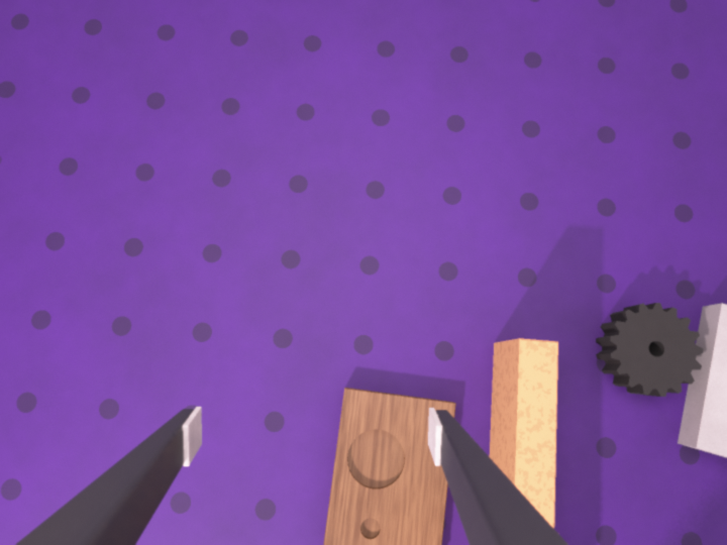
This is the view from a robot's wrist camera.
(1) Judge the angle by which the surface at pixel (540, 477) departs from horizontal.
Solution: About 0 deg.
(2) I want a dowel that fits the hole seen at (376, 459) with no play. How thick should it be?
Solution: About 32 millimetres.
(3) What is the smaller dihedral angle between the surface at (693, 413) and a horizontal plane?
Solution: About 90 deg.
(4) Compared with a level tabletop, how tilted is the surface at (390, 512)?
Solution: About 0 deg.
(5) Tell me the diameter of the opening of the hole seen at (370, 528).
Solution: About 11 millimetres.
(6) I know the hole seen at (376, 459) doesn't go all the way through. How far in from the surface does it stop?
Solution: About 4 millimetres.
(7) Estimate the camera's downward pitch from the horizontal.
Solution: About 80 deg.
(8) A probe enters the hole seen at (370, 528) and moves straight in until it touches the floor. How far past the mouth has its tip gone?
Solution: About 3 millimetres.
